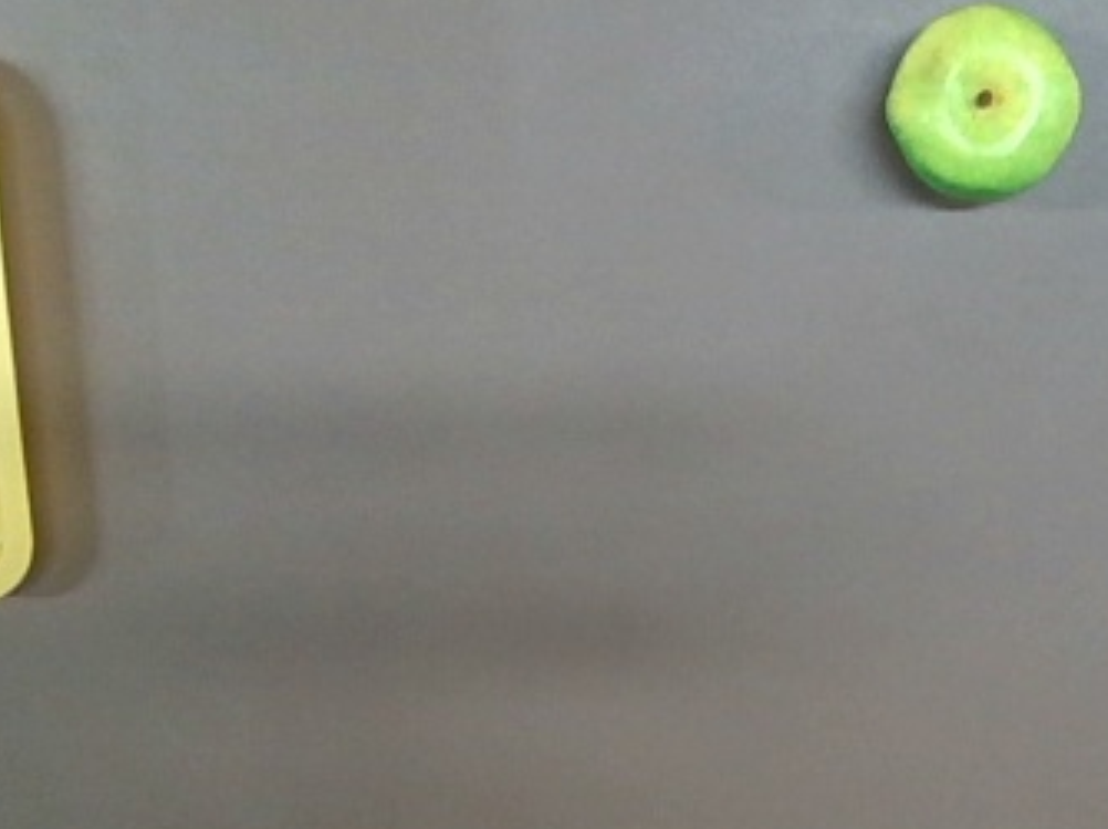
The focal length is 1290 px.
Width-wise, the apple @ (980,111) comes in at 7.4 cm.
